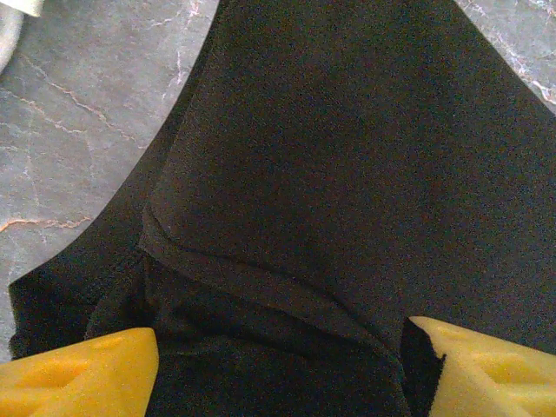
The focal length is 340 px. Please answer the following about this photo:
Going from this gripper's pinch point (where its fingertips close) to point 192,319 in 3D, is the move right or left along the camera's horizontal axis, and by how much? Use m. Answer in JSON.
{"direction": "left", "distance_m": 0.029}

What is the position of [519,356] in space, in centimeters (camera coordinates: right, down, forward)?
(5.0, 3.0, 6.9)

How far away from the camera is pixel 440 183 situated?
5.06 inches

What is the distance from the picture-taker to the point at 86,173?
0.404ft

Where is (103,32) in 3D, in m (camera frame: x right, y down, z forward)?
(-0.057, -0.059, 0.113)

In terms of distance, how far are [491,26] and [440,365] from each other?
4.53 inches

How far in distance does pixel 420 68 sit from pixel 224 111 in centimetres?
7.1

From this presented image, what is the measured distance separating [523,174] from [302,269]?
3.64 inches

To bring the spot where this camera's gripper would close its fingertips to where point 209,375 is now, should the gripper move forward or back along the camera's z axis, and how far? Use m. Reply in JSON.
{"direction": "forward", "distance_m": 0.019}

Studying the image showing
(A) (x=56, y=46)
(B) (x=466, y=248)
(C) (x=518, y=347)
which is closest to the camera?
(C) (x=518, y=347)

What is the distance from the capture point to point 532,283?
0.138m

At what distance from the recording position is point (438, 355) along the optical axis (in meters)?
0.073

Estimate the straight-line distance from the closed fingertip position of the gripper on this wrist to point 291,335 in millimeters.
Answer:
33

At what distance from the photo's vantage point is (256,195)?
0.123 meters

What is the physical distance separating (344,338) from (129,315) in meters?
0.078

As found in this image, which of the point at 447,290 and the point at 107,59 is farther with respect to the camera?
the point at 447,290

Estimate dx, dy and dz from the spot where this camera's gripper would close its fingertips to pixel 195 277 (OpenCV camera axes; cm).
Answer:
(-2.8, -1.1, 2.4)

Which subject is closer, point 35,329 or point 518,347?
point 518,347

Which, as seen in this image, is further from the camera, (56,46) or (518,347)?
(56,46)

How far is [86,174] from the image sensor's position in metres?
0.123

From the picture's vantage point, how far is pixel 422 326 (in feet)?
0.273

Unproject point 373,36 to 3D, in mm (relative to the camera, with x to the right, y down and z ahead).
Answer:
(34, -59, 116)

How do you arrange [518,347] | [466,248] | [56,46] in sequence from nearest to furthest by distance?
[518,347], [56,46], [466,248]

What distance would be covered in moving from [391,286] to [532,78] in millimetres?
92

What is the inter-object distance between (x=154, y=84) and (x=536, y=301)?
17.2cm

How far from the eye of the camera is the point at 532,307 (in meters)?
0.141

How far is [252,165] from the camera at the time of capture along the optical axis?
0.398ft
